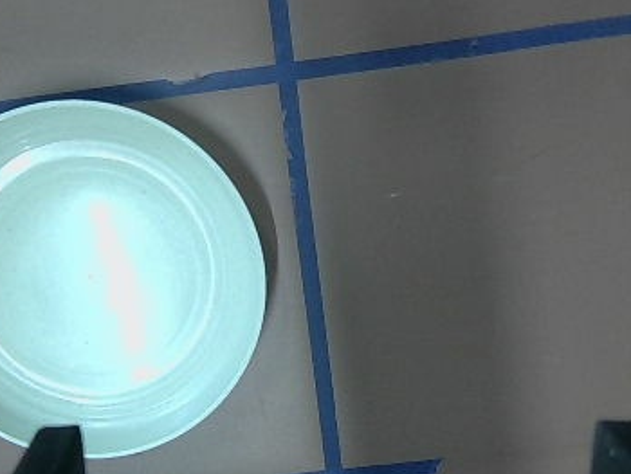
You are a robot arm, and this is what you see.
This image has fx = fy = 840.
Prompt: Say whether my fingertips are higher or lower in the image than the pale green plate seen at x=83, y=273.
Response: lower

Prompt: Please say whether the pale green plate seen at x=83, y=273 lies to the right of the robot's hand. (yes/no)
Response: no

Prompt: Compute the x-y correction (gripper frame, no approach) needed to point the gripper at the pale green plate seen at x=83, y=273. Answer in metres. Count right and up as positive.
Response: [-0.125, -0.043]

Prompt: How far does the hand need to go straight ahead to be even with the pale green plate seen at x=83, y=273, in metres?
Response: 0.304

